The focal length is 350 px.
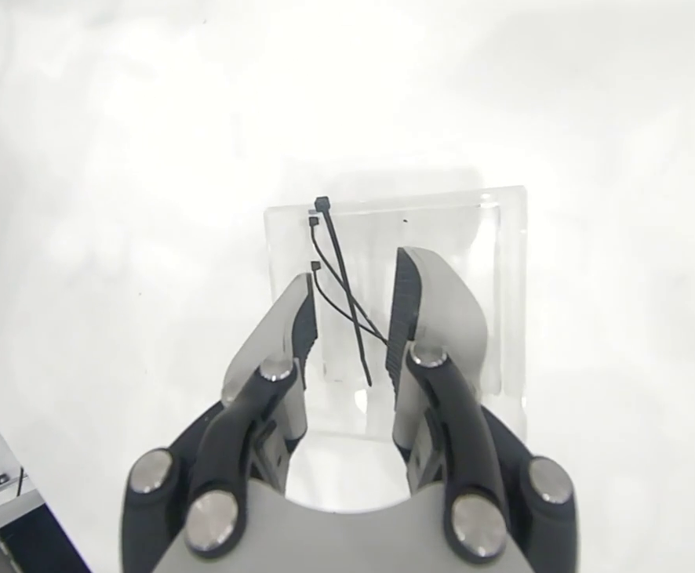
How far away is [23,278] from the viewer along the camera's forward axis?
0.777 ft

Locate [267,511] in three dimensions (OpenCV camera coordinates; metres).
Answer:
(-0.014, 0.039, 0.062)

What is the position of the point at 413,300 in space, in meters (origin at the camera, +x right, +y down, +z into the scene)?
(0.019, 0.004, 0.103)

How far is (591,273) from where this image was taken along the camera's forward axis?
0.142 metres

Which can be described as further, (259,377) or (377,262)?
(377,262)

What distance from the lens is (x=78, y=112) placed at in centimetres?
20.3

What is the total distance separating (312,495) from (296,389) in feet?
0.467

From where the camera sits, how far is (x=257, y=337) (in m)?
0.097

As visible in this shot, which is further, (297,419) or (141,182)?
(141,182)

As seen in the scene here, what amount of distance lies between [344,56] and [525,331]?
0.486 feet

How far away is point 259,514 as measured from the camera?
0.062 metres

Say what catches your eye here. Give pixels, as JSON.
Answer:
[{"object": "shallow clear tray", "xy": [510, 294]}]

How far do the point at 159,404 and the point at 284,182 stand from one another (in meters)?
0.159

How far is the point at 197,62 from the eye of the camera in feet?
0.577

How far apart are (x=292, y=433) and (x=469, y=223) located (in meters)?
0.113

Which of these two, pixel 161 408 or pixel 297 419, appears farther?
pixel 161 408

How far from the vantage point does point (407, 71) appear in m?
0.149

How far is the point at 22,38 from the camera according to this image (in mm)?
206
